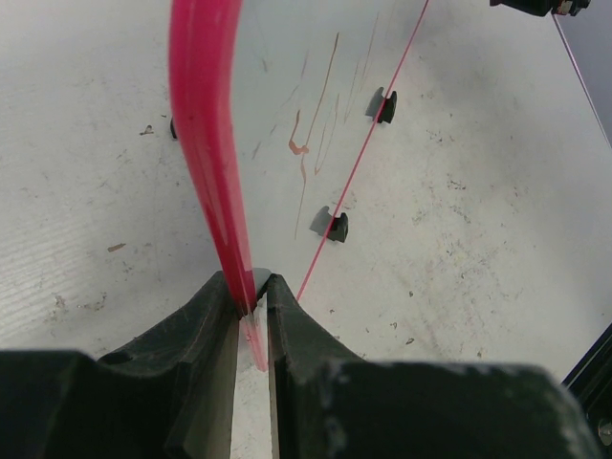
the point at (456, 228) camera range (millimetres): 463
proximity winner the point at (13, 285) vs the point at (356, 141): point at (13, 285)
the point at (409, 356)/the point at (481, 19) farther from lens: point at (481, 19)
